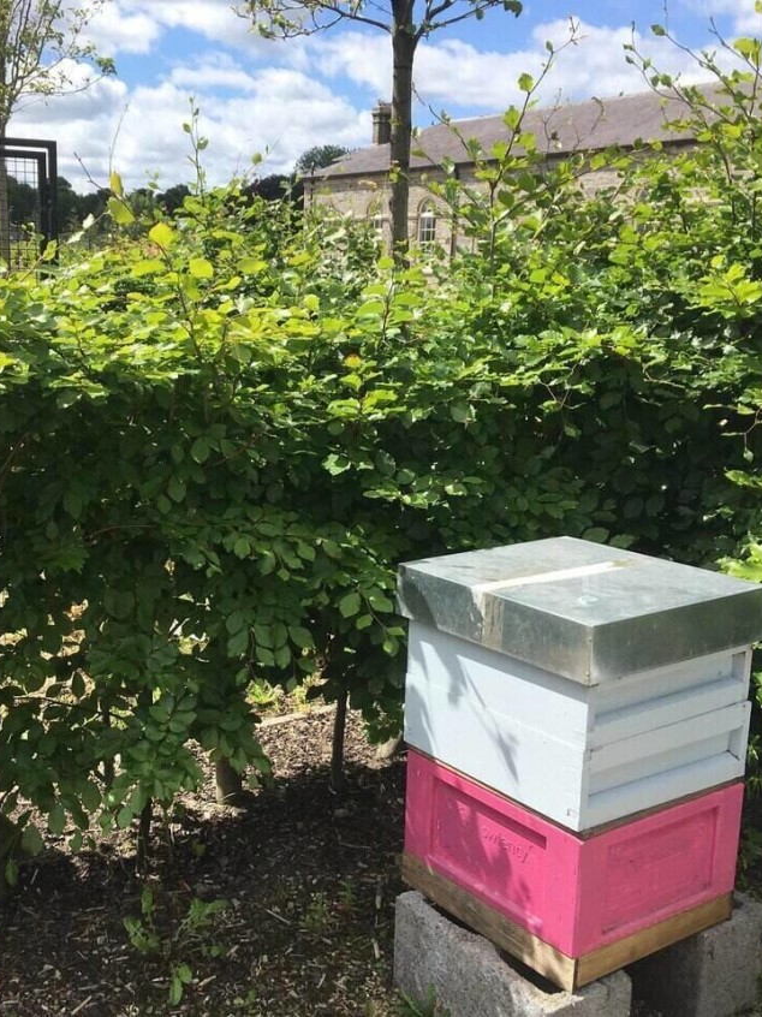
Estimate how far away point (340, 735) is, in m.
3.537
